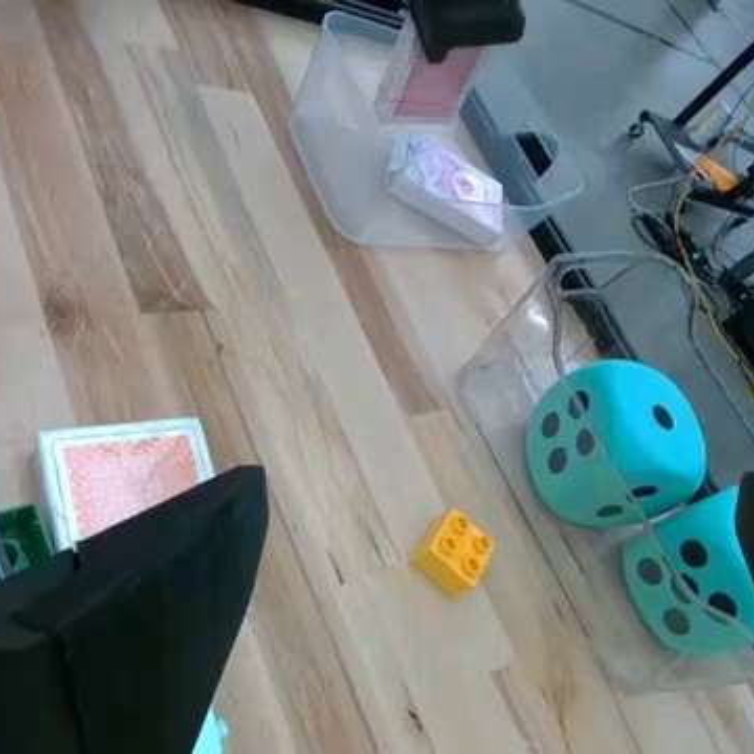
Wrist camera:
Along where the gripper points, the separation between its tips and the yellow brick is 20 centimetres.
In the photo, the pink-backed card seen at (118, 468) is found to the left of the gripper.
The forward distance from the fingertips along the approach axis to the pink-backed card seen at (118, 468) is 16 centimetres.
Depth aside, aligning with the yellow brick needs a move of 1 centimetre left and 15 centimetres down.
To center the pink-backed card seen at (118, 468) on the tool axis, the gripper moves 15 centimetres left and 8 centimetres down.
